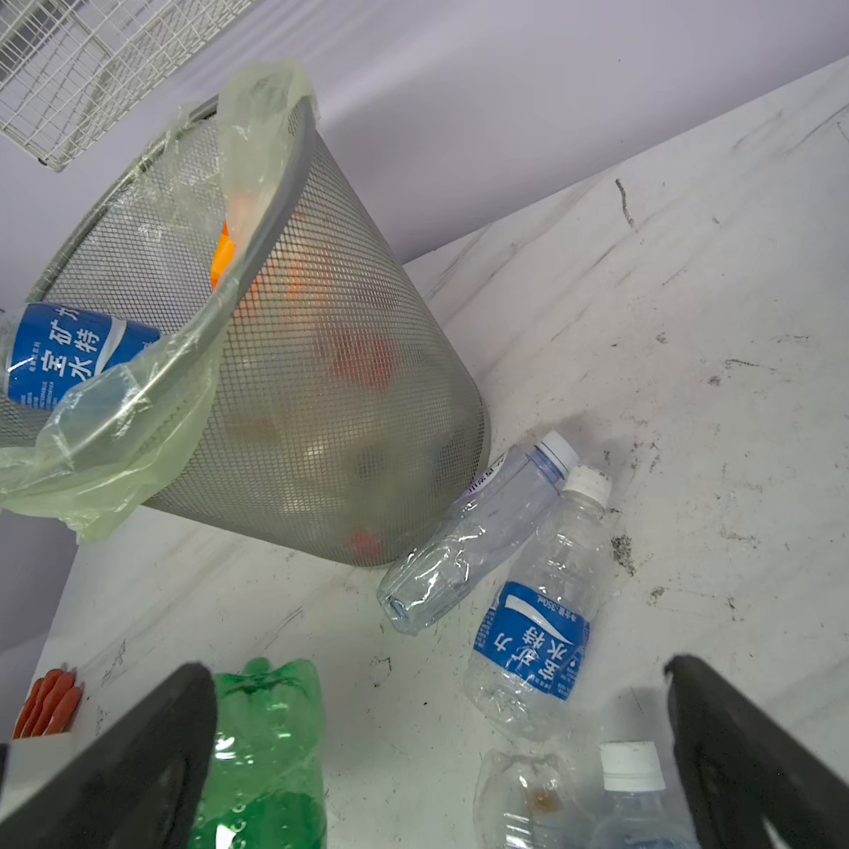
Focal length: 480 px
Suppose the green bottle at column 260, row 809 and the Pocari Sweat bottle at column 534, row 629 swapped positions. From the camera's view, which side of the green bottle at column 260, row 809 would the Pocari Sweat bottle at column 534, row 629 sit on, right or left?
left
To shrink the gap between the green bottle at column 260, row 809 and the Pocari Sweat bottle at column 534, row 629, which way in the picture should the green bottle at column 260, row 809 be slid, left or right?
right
